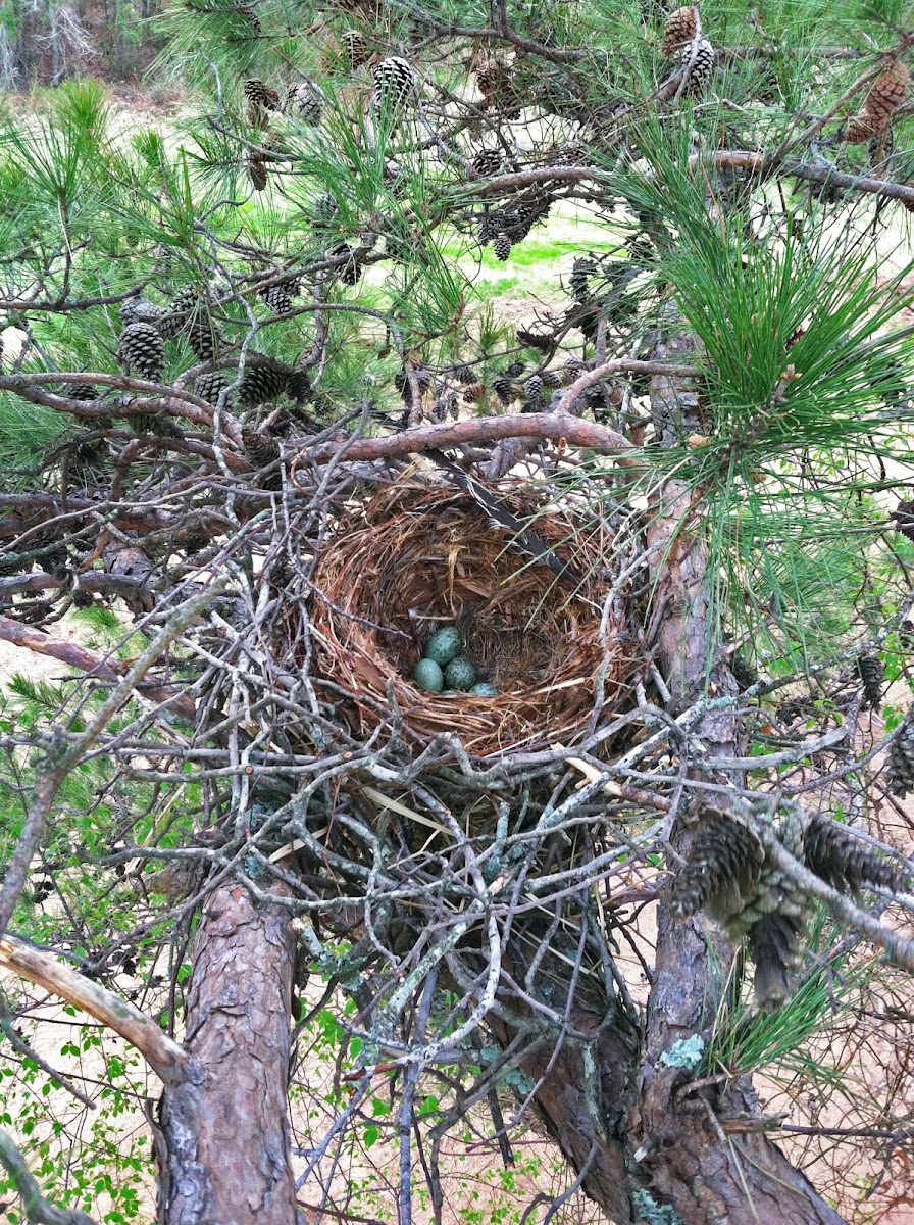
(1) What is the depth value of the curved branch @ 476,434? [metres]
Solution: 1.172
